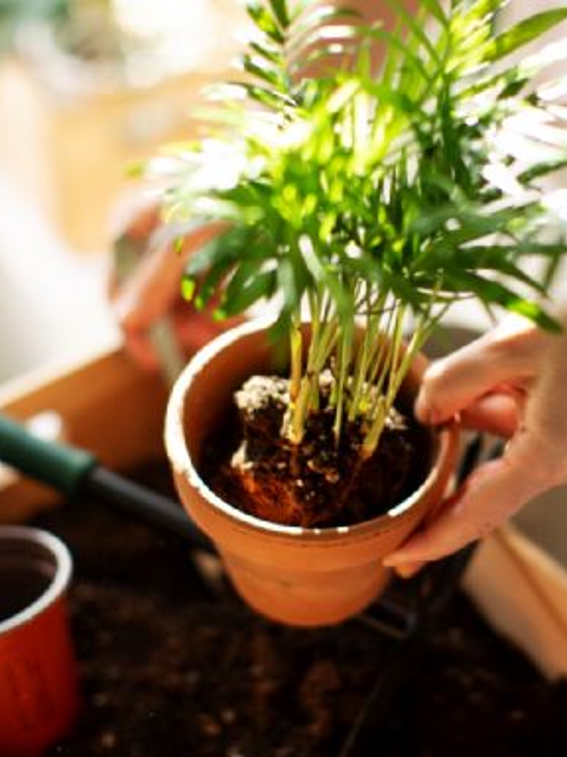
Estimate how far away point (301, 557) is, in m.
0.662
